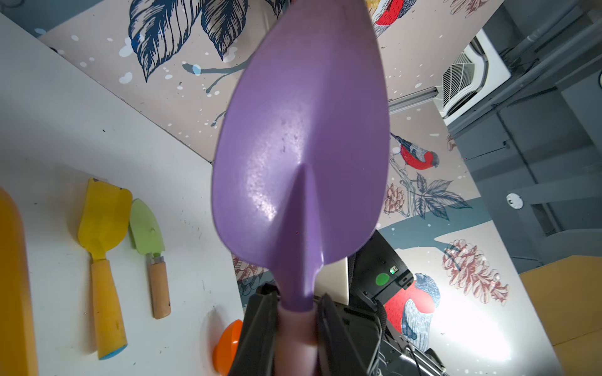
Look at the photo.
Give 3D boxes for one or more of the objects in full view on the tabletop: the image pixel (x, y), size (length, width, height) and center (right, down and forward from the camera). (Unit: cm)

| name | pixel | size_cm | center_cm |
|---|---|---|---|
| yellow garden trowel | [103, 224] | [19.7, 5.1, 3.1] | [-24.7, 8.8, 27.0] |

